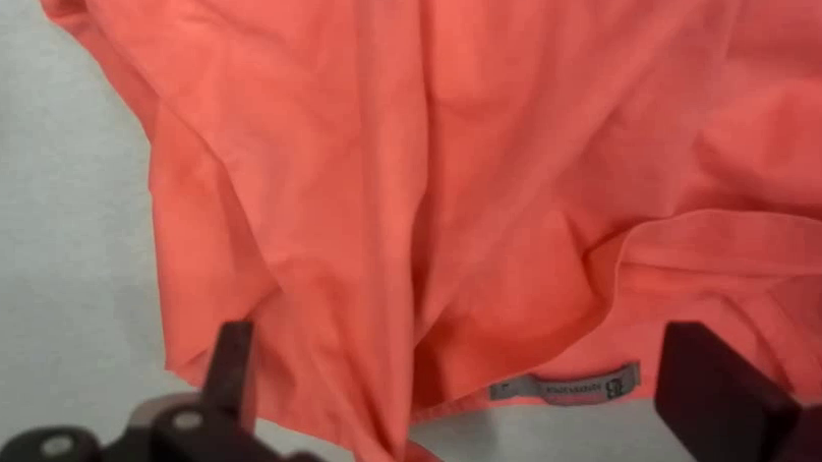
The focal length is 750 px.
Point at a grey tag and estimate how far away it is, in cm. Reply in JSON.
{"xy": [597, 389], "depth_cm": 32.6}
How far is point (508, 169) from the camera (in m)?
0.250
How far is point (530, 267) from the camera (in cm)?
29.0
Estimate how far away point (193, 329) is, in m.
0.319
